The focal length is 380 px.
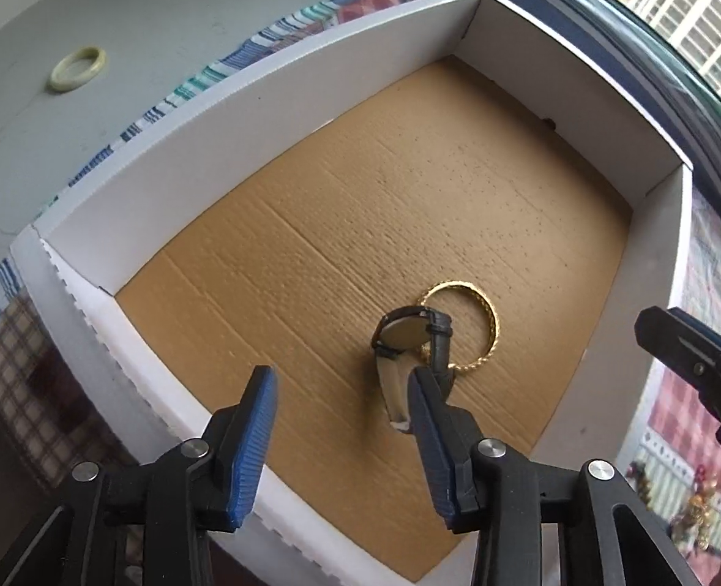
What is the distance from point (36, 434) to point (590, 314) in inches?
17.64

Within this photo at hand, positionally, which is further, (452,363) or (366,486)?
(452,363)

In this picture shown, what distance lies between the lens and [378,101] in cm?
32.2

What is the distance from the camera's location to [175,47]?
1.065 feet

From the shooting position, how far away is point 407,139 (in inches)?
12.27

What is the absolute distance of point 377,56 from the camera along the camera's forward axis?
0.268 m

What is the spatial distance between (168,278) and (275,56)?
6.39 inches

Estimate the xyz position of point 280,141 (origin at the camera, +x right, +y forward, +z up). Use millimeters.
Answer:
(-59, 263, 114)

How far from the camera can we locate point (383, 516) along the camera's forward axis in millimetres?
210

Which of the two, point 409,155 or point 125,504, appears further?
point 409,155

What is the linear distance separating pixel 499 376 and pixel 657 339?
145 millimetres

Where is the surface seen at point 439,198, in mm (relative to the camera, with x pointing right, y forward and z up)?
(64, 296, 76)

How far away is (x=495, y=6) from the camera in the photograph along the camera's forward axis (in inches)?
11.84

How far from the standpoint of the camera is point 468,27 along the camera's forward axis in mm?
344

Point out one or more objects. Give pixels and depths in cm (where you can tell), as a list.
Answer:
- watch [407, 339]: 21.9 cm
- box [245, 82]: 18.5 cm
- pale green ring [77, 67]

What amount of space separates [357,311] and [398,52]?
9.19 inches

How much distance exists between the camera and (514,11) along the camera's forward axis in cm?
29.2

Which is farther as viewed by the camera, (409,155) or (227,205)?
(409,155)
